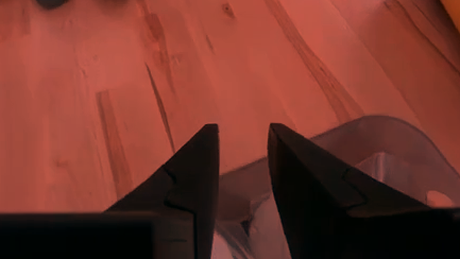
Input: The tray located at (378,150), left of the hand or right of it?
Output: Right.
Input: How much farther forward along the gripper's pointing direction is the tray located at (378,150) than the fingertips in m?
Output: 0.053 m.
